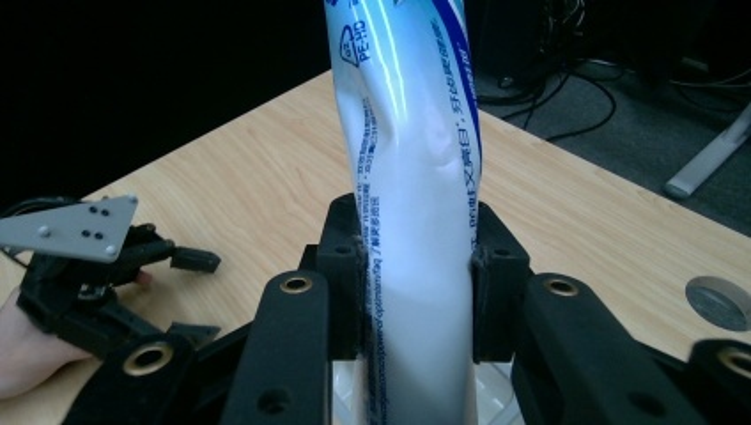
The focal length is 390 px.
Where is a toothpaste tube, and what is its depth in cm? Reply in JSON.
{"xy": [397, 39], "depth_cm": 8.1}
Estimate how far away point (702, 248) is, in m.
0.340
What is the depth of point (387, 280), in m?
0.080
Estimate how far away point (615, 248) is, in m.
0.347
